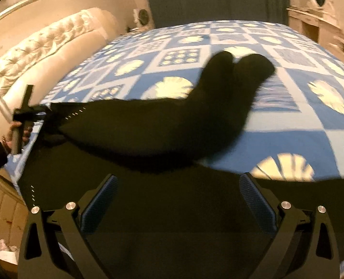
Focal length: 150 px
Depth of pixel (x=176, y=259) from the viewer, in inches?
4.7 in
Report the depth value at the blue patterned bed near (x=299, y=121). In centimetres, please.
18.7 cm
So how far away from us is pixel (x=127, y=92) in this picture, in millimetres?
382 mm
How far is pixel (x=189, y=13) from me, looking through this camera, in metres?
1.892 m
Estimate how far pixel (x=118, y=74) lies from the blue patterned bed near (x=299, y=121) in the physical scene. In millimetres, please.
583 mm
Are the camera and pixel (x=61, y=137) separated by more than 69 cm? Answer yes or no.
no
